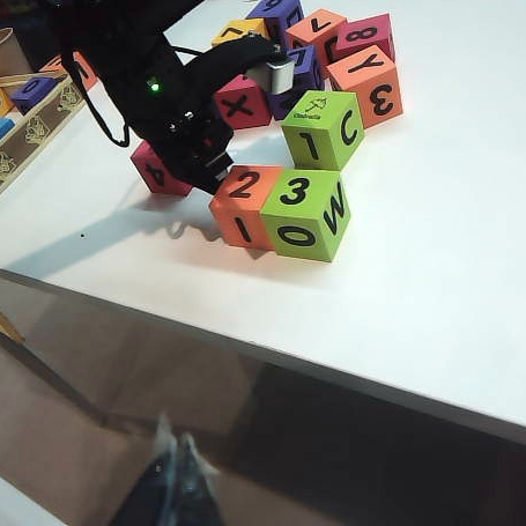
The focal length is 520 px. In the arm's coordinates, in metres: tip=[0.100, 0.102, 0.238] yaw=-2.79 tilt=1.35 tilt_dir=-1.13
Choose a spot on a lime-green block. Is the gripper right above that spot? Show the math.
Lime-green block: at (324, 126)
Going straight down, the gripper lands: below the picture
Offset right in the picture ≈ 0.025 m
Offset up in the picture ≈ 0.353 m
Picture right, in the arm's axes = (cos(yaw), sin(yaw)) = (cos(-2.79), sin(-2.79)) = (-0.939, -0.344)
Picture up, in the arm's axes = (-sin(yaw), cos(yaw)) = (0.344, -0.939)
Move = offset right × picture right + offset up × picture up = 0.025 × (-0.939, -0.344) + 0.353 × (0.344, -0.939) = (0.098, -0.340) m
New position = tip + move = (0.100, 0.102) + (0.098, -0.340) = (0.198, -0.238) m
Distance to move = √(0.098² + (-0.340)²) = 0.354 m
Lined up (within 0.02 m)? 0.354 ≥ 0.02, so no
